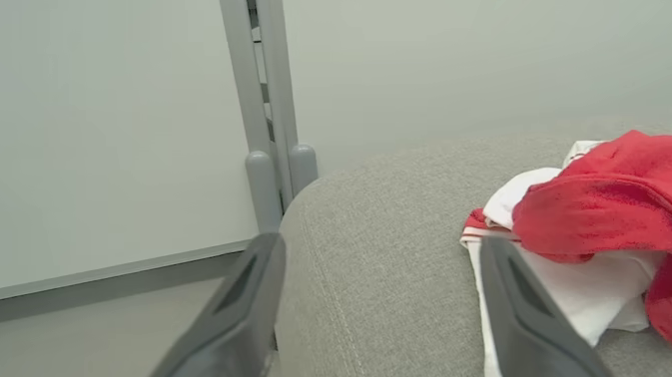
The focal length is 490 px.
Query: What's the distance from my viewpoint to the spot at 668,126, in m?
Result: 0.440 m
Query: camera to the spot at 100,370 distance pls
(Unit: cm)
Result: 71.2 cm
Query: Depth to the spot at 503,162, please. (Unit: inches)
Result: 16.4 in
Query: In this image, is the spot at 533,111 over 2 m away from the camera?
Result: no
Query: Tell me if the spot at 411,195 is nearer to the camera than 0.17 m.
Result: no
